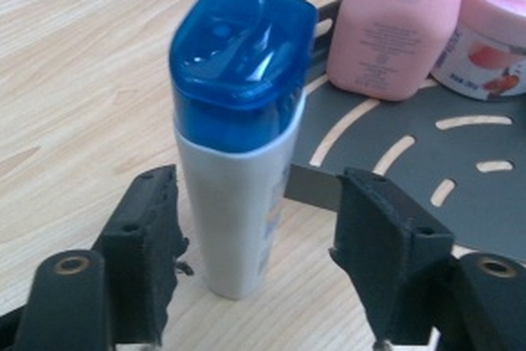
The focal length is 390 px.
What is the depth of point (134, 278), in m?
0.078
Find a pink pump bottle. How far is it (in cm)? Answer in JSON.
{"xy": [399, 8], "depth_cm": 22.6}
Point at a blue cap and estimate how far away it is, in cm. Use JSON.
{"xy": [244, 40], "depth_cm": 9.2}
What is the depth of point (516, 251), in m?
0.235
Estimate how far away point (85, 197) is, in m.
0.261
